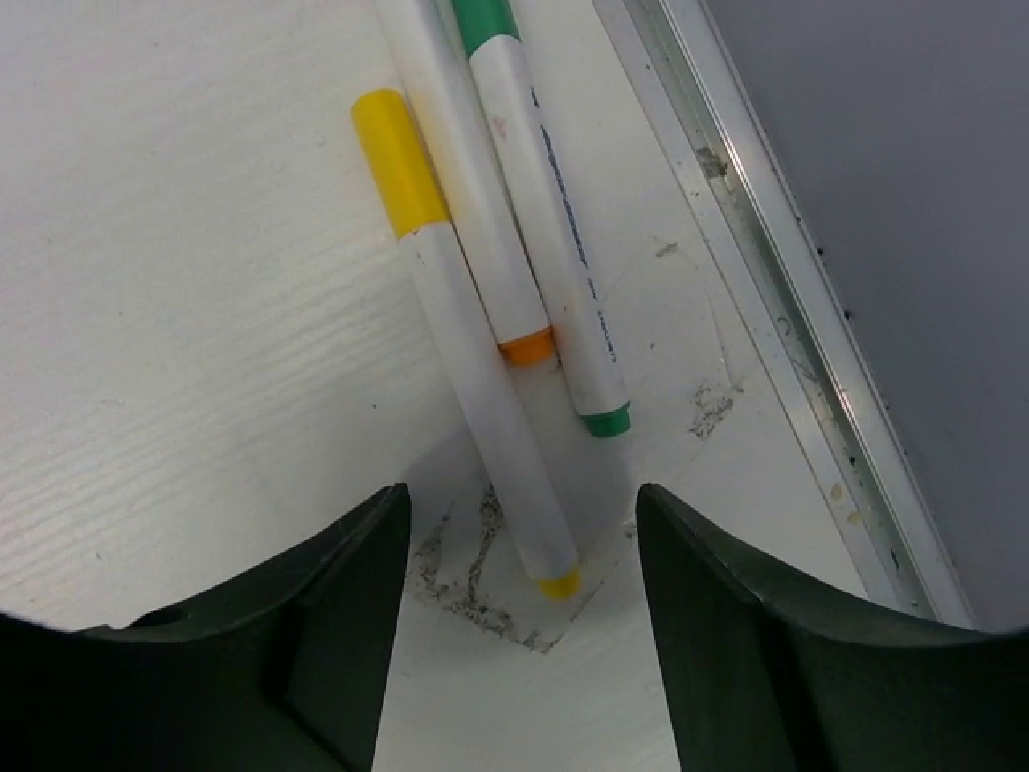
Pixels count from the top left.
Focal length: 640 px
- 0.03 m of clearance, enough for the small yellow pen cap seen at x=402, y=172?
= Yes.
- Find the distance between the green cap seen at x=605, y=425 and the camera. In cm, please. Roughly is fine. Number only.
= 15
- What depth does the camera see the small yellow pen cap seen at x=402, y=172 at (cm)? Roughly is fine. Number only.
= 14
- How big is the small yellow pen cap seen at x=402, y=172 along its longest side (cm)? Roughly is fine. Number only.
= 3
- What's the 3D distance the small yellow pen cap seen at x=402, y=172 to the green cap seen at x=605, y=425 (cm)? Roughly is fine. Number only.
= 7
